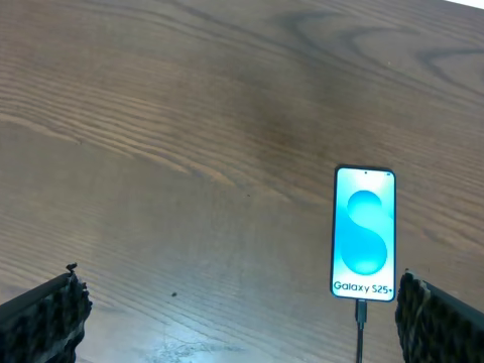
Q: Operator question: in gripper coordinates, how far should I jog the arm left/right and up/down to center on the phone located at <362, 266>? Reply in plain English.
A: The alignment correction needed for the phone located at <362, 266> in gripper coordinates is 0.139 m to the right and 0.189 m down.
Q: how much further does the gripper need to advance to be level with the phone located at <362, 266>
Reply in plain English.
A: Ignoring sideways offset, the phone located at <362, 266> is ahead of the fingertips along the approach axis by 0.234 m.
